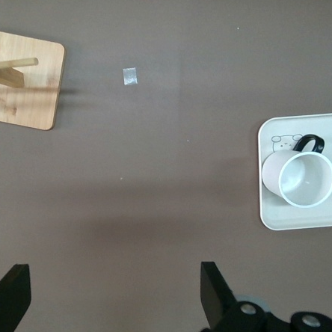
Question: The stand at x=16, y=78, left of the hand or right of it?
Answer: Left, no doubt.

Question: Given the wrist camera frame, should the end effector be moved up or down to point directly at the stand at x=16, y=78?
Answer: Up, in its own frame.

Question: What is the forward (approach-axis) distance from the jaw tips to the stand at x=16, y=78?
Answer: The stand at x=16, y=78 is 35.4 centimeters ahead.

